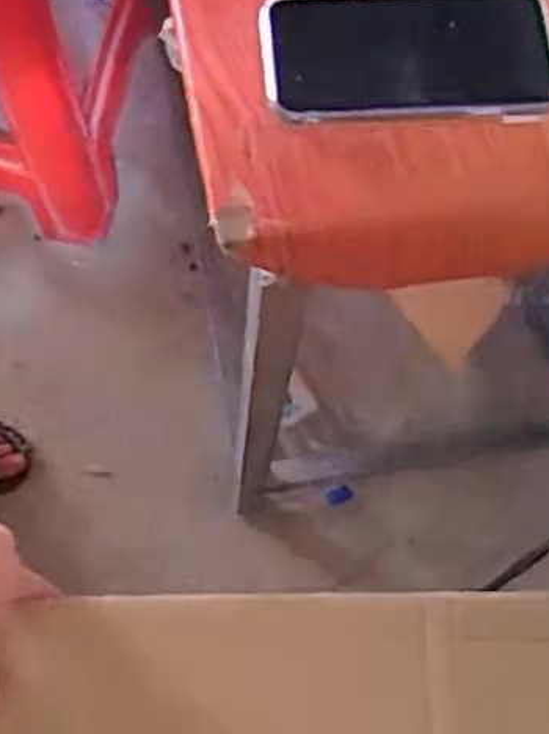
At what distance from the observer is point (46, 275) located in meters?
1.260

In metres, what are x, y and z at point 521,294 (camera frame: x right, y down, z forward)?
(0.322, -0.094, 1.231)

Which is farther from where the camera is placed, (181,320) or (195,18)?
(181,320)

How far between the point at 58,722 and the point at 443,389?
2.294 ft

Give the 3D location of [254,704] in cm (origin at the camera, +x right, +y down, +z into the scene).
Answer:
(-1.0, 17.5, 47.8)

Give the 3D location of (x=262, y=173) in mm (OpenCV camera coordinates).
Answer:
(-6, -98, 480)

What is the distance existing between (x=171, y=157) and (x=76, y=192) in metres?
0.137

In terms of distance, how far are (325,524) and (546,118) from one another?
30.37 inches

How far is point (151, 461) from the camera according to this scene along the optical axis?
122.3 centimetres

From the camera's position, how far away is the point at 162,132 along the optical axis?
1.251 metres

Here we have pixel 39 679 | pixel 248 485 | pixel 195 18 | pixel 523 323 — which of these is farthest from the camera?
pixel 523 323

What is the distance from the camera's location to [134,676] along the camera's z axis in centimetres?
47.6

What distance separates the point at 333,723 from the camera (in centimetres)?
47.7

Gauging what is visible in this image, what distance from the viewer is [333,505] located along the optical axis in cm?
117.6

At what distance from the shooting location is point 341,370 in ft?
3.624

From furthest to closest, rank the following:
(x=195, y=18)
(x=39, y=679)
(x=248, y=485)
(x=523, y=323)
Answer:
1. (x=523, y=323)
2. (x=248, y=485)
3. (x=195, y=18)
4. (x=39, y=679)

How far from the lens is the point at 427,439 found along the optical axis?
3.657 feet

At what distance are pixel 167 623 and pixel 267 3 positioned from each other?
0.326 meters

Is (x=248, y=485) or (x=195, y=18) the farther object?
(x=248, y=485)

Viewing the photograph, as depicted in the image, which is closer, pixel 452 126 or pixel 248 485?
pixel 452 126

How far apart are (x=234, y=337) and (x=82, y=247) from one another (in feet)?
0.836

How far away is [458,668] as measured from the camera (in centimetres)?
48.3

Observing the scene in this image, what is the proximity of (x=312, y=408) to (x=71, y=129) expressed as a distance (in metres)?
0.448
